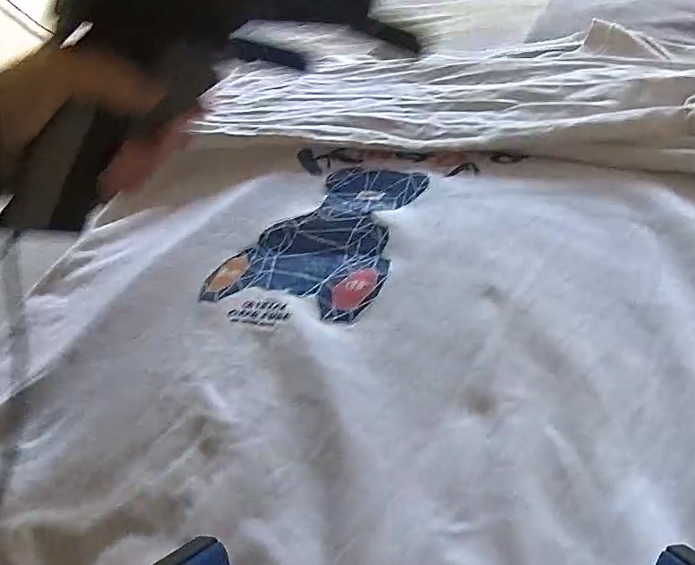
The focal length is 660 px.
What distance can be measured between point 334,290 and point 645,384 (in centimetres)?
14.6

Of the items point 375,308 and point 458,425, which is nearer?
point 458,425

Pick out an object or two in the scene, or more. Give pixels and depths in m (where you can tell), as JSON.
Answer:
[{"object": "white T-shirt", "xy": [467, 406], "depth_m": 0.228}, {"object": "cable", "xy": [16, 361]}]

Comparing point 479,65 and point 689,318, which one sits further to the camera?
point 479,65

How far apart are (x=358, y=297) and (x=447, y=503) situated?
0.116 meters

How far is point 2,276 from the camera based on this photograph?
46.3cm

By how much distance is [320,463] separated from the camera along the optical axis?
22.9 cm

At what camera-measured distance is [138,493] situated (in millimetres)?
245

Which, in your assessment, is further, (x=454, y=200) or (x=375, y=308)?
(x=454, y=200)

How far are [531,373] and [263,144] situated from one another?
0.285 m

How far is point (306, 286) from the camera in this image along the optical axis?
314mm

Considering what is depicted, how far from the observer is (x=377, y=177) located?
37.6cm

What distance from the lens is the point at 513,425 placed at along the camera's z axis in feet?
0.707

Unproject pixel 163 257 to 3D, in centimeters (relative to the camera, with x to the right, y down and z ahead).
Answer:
(-10.8, -1.7, 38.2)

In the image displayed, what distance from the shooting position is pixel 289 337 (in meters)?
0.285

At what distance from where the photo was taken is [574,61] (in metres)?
0.410

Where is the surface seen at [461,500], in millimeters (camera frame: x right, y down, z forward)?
(35, 68, 199)

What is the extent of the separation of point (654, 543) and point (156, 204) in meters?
0.377
